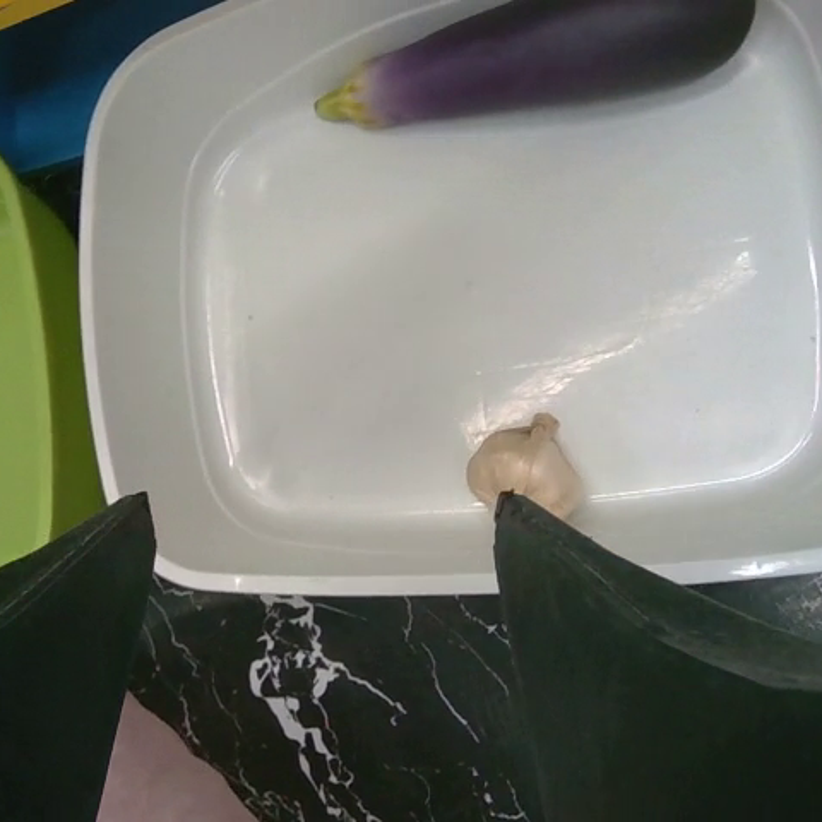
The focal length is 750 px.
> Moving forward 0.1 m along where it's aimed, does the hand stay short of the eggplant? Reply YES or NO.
YES
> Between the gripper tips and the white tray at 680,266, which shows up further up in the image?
the white tray at 680,266
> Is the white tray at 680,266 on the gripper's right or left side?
right
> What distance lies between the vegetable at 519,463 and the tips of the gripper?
0.192 m
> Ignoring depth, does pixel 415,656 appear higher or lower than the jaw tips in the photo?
lower
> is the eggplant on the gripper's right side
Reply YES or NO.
YES
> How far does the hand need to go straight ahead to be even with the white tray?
0.189 m
